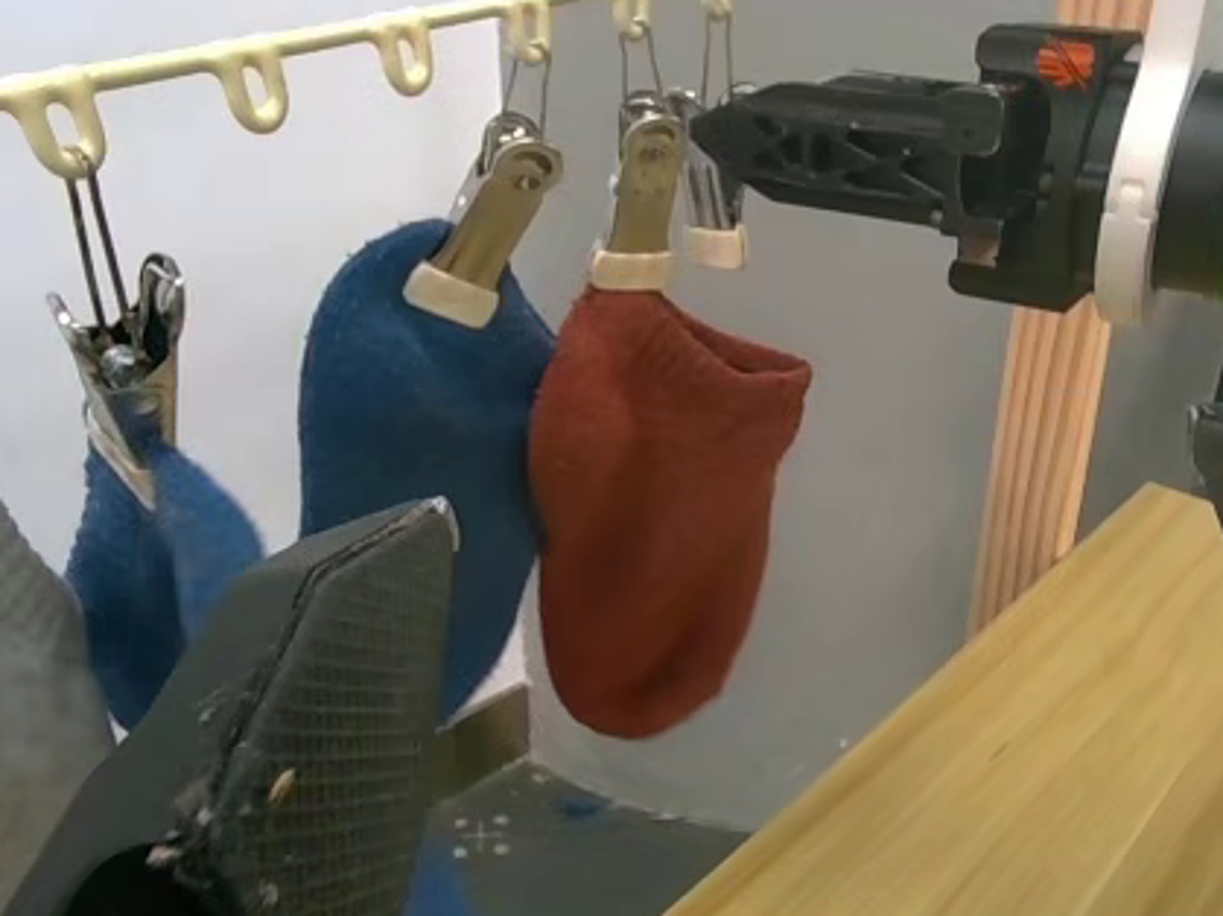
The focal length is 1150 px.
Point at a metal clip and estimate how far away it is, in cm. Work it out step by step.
Location: (518, 164)
Endpoints: (455, 204), (520, 236)
Apparent size = √((520 − 455)² + (236 − 204)²) = 72 px
Actual size ≈ 1.5 cm
Depth = focal length × actual size ÷ apparent size = 1150 × 1.5 ÷ 72 = 24.0 cm
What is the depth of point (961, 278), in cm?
25.9
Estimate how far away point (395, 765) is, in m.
0.087
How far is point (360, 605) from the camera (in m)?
0.084
